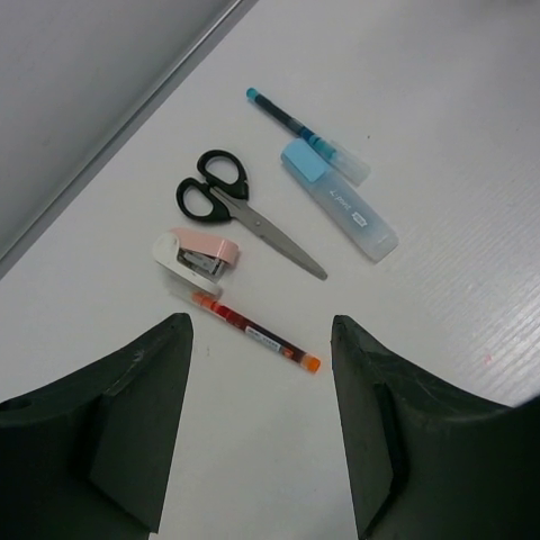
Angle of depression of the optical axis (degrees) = 60
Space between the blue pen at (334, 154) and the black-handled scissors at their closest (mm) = 43
